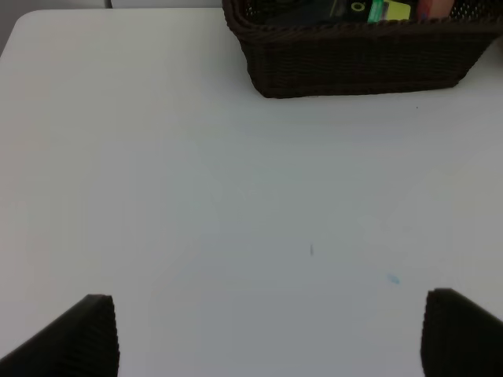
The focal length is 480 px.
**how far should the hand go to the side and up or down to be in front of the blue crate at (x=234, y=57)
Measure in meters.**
blue crate not found

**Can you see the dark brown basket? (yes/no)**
yes

